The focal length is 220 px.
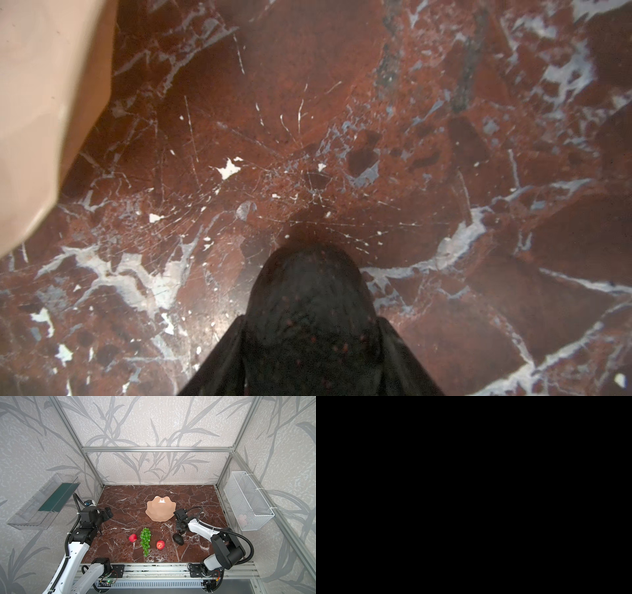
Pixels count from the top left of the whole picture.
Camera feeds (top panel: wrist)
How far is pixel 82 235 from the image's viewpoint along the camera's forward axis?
12.9 cm

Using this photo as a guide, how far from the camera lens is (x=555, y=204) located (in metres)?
0.12

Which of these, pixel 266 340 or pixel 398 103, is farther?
pixel 398 103

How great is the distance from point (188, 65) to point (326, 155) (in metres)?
0.09

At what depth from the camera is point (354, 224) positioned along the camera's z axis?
0.12m

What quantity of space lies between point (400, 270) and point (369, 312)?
48 millimetres

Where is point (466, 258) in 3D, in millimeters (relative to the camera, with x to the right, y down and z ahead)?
(88, 31, 123)

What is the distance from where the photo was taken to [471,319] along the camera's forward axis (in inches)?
4.88

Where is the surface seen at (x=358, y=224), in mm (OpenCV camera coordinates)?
(28, 13, 124)

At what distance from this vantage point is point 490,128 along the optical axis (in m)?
0.12

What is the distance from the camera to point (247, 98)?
0.405 feet

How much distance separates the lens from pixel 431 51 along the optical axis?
120mm

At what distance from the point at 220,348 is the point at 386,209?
3.82 inches

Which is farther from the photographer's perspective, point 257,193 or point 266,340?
point 257,193

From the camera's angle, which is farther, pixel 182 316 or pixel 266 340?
pixel 182 316

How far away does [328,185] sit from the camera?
0.12 meters

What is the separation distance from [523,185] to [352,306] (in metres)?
0.12
